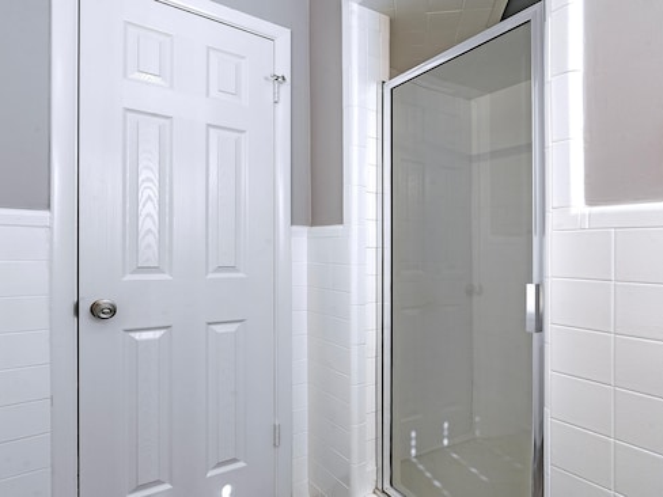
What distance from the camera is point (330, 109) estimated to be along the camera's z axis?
1.57 meters

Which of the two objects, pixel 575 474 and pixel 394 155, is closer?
pixel 575 474

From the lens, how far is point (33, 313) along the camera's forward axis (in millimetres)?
1119

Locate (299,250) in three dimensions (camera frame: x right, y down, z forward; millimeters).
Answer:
(-133, 8, 1644)

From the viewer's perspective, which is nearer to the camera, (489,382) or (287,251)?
(489,382)

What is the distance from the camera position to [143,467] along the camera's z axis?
1293 millimetres

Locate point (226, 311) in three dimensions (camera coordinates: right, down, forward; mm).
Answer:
(-387, 231, 1450)

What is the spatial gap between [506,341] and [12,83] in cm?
158

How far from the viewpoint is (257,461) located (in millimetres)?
1511

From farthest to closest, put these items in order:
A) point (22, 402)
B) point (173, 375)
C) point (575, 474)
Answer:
point (173, 375) → point (22, 402) → point (575, 474)

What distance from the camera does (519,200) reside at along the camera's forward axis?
1108 mm

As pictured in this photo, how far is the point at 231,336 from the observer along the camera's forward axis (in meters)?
1.47

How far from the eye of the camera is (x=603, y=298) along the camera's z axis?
0.81 meters

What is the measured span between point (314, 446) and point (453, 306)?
839 mm

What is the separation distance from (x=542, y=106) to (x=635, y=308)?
56 cm

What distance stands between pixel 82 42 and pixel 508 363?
5.21 ft

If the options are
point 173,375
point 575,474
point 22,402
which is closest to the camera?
point 575,474

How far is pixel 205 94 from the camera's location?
1.41 m

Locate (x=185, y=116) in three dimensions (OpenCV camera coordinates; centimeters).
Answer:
(-51, -46, 137)

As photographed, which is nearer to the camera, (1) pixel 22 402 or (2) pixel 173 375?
(1) pixel 22 402

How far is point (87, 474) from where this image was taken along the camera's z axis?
1192 millimetres

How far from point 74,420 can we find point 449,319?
1.20 m

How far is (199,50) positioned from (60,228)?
76cm
